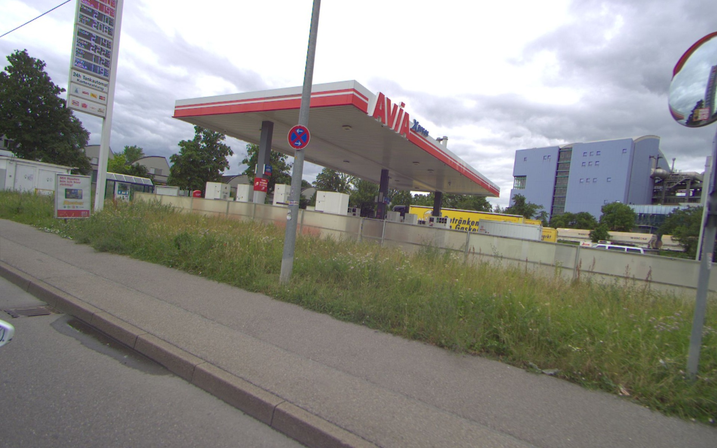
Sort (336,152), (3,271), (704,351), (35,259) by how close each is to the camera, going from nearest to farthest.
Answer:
(704,351), (3,271), (35,259), (336,152)

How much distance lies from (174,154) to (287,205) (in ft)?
156

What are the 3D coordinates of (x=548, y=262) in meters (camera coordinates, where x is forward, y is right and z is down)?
(8.66, 4.43, 0.65)

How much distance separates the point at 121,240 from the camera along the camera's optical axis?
331 inches

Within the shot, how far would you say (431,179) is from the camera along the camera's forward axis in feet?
89.4

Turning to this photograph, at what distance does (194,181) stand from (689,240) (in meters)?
92.4

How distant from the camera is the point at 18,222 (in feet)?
38.4

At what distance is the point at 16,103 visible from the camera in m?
38.0

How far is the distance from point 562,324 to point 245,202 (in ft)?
42.1

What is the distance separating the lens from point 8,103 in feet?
121

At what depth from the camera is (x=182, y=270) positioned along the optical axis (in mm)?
7033

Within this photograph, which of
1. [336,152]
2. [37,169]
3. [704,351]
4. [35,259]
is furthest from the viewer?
[37,169]

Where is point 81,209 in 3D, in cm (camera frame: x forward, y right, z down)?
(1129, -852, -72)

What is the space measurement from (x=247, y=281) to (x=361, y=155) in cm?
1578

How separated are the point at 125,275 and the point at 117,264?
1040 millimetres

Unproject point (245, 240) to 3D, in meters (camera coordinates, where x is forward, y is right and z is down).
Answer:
(8.17, -2.55, 0.14)

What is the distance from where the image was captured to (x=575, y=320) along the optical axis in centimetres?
483

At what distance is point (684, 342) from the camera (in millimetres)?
4089

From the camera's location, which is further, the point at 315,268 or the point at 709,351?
the point at 315,268

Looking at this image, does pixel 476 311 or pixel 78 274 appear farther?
pixel 78 274

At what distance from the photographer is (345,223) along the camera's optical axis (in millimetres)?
13389

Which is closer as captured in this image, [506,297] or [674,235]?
[506,297]

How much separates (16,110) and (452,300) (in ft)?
167
